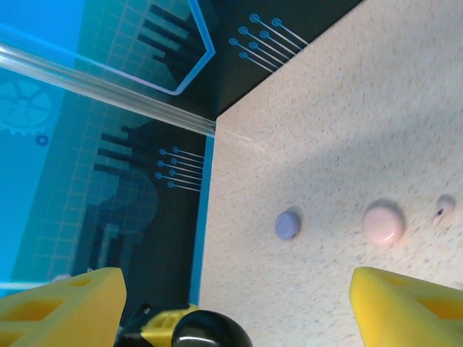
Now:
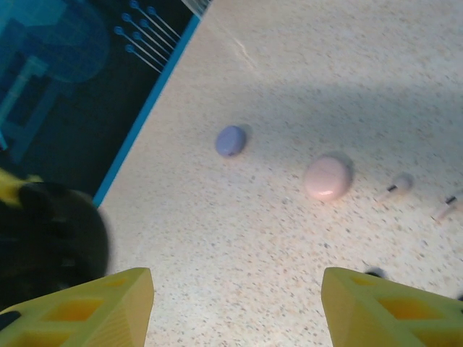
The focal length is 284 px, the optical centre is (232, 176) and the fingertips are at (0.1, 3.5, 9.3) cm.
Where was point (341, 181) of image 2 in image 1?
[396, 222]
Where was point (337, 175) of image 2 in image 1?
[389, 219]
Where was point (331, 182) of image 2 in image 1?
[388, 226]
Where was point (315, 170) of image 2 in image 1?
[370, 222]
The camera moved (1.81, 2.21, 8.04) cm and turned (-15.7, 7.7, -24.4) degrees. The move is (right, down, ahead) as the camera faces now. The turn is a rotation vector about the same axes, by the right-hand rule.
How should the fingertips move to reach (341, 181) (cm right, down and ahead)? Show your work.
Same point in image 1: (396, 222)
Lens distortion: small, but the parallax is too slight for a reliable depth
Depth by eye ~ 28.2 cm
Right of the camera = (x - centre x) * depth / focal length = (341 - 232) * 28.2 / 284 = 10.8 cm
Down from the camera = (y - centre y) * depth / focal length = (181 - 176) * 28.2 / 284 = 0.5 cm
Offset = (right, down, depth) - fingertips = (10.8, 0.5, 28.2) - (0.1, 3.5, 9.3) = (10.7, -3.0, 18.9) cm
If I closed now, would that point be between the fingertips? no
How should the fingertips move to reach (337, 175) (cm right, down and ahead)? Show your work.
Same point in image 1: (389, 219)
Lens distortion: small, but the parallax is too slight for a reliable depth
Depth by eye ~ 28.5 cm
Right of the camera = (x - centre x) * depth / focal length = (337 - 232) * 28.5 / 284 = 10.5 cm
Down from the camera = (y - centre y) * depth / focal length = (175 - 176) * 28.5 / 284 = -0.1 cm
Offset = (right, down, depth) - fingertips = (10.5, -0.1, 28.5) - (0.1, 3.5, 9.3) = (10.4, -3.6, 19.2) cm
If I closed now, would that point be between the fingertips? no
